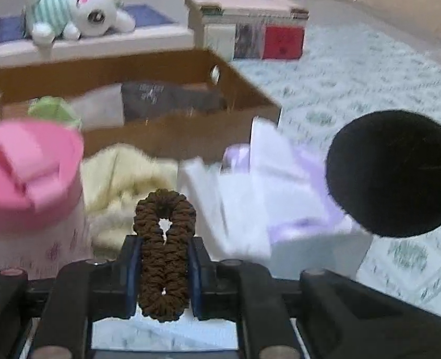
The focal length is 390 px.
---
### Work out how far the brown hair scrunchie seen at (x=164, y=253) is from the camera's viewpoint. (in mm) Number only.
137

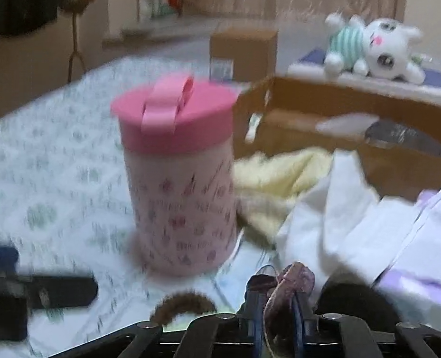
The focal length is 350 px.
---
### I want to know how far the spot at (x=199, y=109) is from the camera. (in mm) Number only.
220

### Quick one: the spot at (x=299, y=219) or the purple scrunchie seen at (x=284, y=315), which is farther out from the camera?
spot at (x=299, y=219)

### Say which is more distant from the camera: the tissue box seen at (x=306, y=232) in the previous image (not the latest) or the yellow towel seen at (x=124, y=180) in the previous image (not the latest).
yellow towel

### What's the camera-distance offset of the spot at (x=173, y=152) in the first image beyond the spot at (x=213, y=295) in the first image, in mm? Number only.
319

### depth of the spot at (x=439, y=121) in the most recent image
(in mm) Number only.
452

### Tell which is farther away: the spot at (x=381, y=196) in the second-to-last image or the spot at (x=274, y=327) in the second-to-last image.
spot at (x=381, y=196) in the second-to-last image

